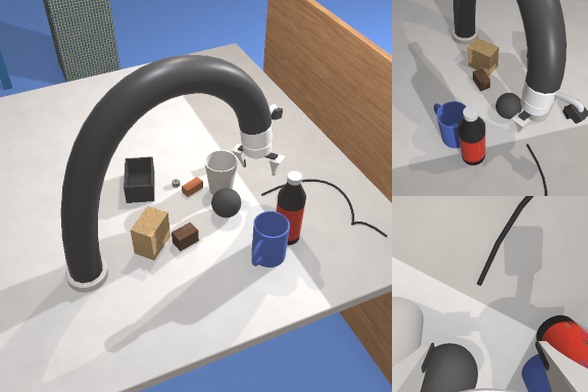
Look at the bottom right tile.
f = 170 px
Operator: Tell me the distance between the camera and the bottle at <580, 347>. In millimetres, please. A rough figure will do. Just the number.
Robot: 181
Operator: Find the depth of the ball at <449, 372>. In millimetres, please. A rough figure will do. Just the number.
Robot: 167
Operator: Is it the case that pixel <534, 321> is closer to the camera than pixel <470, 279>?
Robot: No
